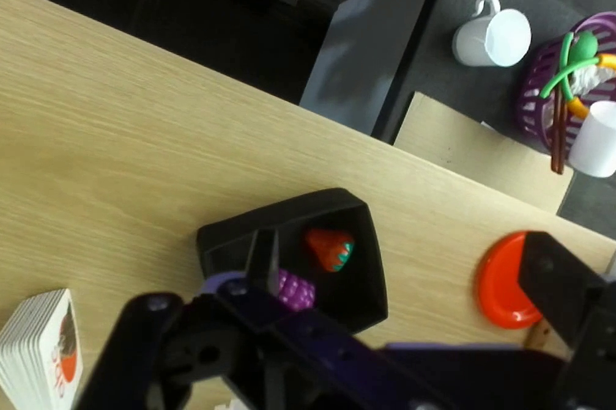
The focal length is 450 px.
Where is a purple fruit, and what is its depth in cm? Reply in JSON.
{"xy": [297, 291], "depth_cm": 45.8}
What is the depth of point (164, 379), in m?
0.095
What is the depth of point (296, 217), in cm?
41.8
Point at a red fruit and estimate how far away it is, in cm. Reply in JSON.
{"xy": [329, 248], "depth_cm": 45.5}
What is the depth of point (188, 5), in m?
1.127
